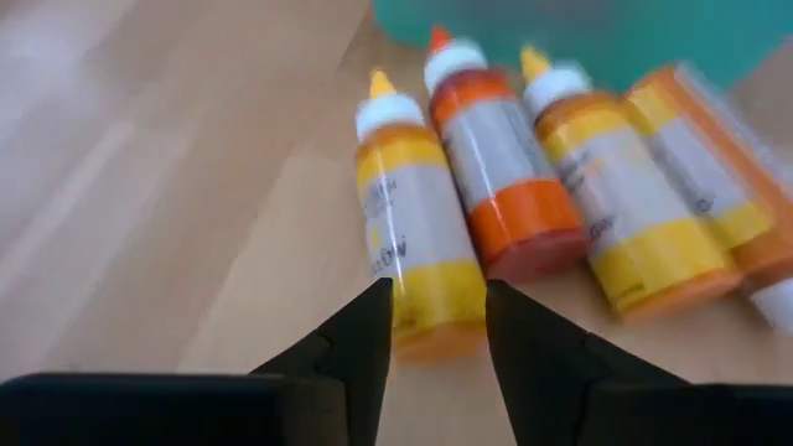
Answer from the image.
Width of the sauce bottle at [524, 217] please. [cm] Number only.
3
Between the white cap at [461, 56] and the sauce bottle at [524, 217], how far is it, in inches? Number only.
3
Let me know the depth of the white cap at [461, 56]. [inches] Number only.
7
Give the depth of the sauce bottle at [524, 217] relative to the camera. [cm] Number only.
13
